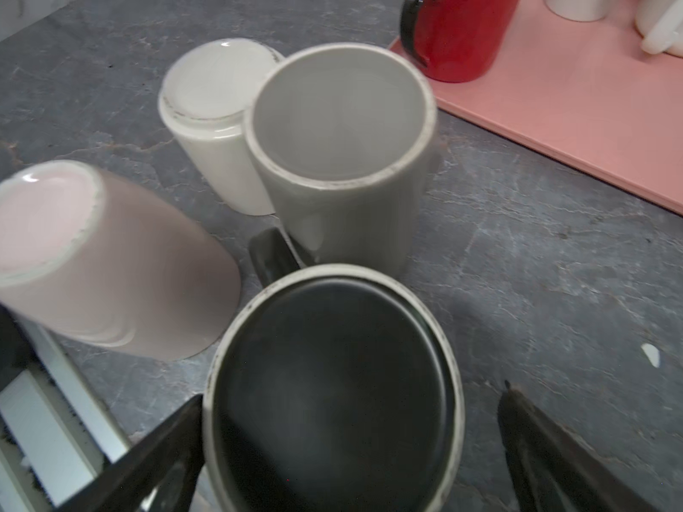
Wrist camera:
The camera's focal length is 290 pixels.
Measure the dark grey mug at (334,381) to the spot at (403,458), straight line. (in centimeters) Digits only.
2.8
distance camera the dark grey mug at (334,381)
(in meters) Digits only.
0.090
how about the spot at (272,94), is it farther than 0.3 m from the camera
no
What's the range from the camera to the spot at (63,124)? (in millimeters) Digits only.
290
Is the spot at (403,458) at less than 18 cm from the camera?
yes
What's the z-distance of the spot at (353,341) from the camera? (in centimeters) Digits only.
9.2
